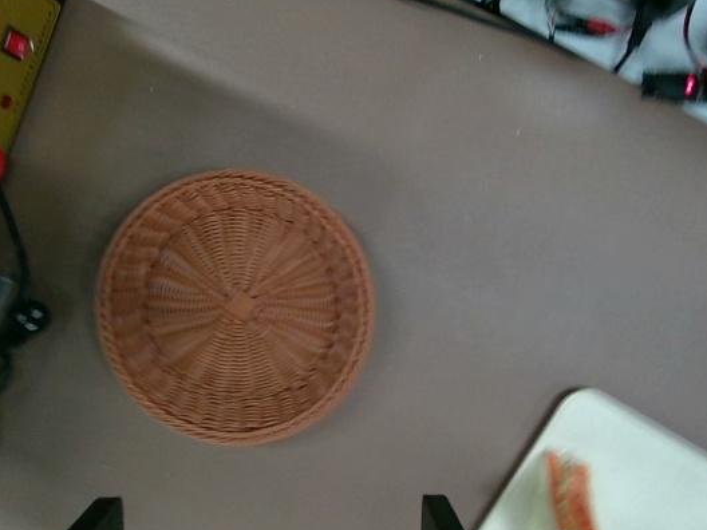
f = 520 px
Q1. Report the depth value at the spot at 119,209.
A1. 58.1cm.

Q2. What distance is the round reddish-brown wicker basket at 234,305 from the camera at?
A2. 57.7cm.

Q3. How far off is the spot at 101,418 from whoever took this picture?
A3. 59.1cm.

